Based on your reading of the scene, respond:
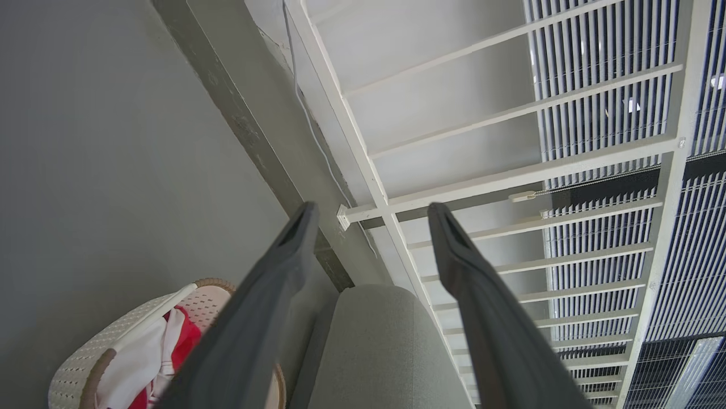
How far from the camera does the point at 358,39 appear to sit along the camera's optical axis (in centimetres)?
87.6

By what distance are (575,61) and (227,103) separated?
861 millimetres

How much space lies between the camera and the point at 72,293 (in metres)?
0.343

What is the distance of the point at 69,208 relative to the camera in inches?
14.25

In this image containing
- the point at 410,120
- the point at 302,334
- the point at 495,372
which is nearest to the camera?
the point at 495,372

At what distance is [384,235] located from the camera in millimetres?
1234

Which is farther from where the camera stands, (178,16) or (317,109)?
(317,109)

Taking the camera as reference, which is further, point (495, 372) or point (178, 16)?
point (178, 16)

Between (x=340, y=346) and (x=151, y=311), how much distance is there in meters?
0.438

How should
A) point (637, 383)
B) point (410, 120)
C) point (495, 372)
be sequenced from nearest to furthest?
1. point (495, 372)
2. point (410, 120)
3. point (637, 383)

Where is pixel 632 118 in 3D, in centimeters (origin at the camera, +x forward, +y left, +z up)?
(72.4, -74.1, 21.0)

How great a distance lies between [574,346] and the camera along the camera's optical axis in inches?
44.77

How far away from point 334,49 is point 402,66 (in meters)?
0.229

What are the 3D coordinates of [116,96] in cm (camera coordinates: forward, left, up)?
(45.2, 41.5, 16.7)

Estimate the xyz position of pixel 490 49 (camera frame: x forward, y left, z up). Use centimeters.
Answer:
(83.5, -39.3, 44.5)

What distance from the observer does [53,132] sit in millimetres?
361

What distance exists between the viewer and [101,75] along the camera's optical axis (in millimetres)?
435

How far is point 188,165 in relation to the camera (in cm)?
55.3

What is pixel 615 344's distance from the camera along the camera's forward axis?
43.35 inches

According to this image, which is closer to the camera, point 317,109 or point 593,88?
point 593,88

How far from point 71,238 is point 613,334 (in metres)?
1.700

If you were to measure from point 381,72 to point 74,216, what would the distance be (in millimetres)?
845

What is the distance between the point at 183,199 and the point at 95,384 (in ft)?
1.125
